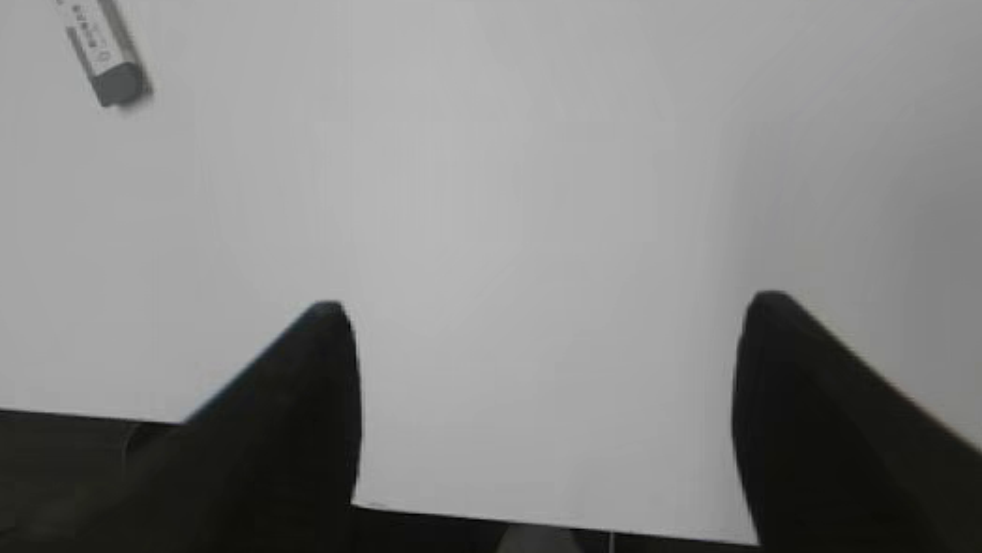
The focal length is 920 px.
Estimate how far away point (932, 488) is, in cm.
7.6
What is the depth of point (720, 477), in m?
0.31
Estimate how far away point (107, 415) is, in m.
0.34
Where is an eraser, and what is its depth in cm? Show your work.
Position in the image: (94, 29)
Edge pixels: (70, 36), (116, 15)
Size in pixels = sqrt((116 - 70)**2 + (36 - 15)**2) = 51 px
Real size ~ 1.8 cm
Distance from the camera = focal length * real size / size in pixels = 920 * 1.8 / 51 = 32.5 cm
